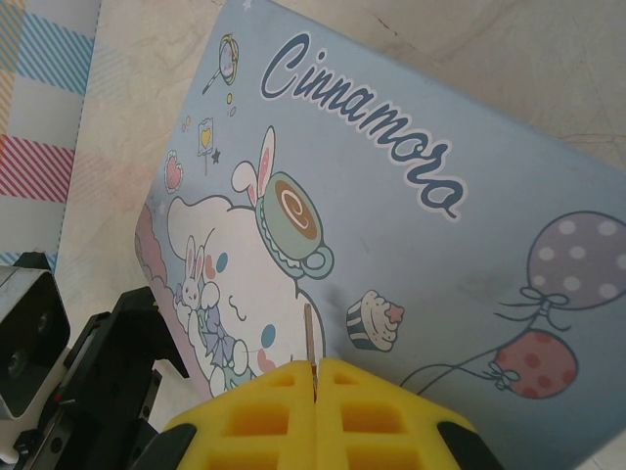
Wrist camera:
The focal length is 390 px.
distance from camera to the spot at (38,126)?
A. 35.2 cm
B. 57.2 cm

B. 57.2 cm

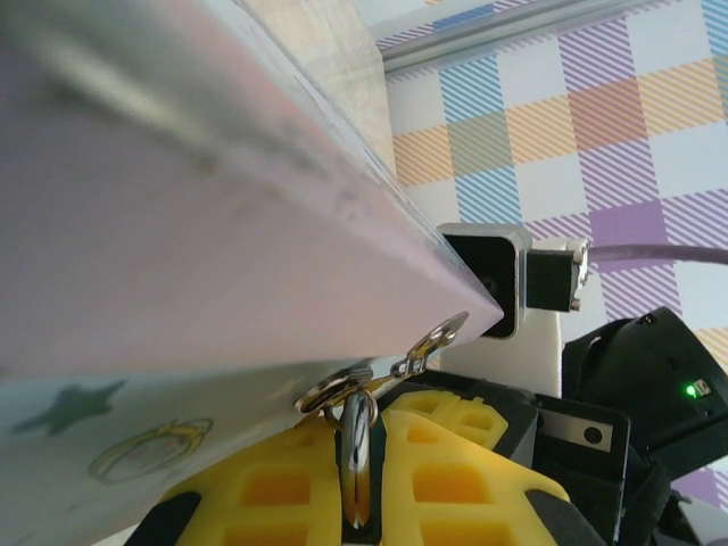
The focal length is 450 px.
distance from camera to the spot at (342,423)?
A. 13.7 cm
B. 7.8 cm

B. 7.8 cm

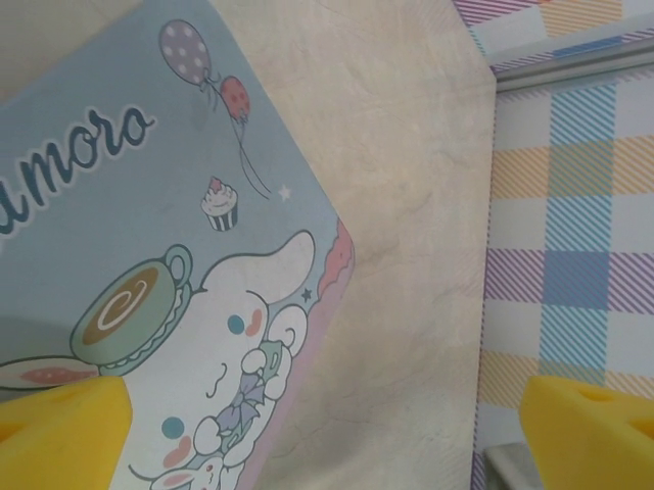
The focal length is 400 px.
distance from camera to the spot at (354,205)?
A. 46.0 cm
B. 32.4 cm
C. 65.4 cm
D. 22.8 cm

B. 32.4 cm

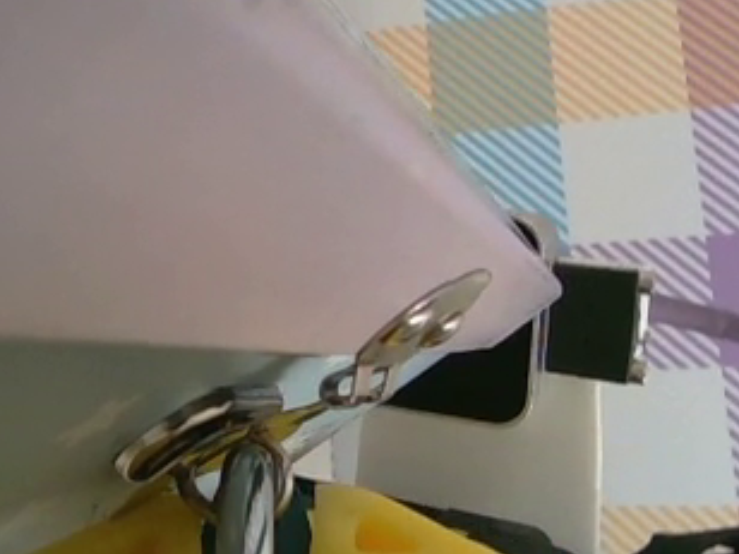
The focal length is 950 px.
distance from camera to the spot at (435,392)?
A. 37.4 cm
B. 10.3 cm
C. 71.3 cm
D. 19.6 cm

D. 19.6 cm

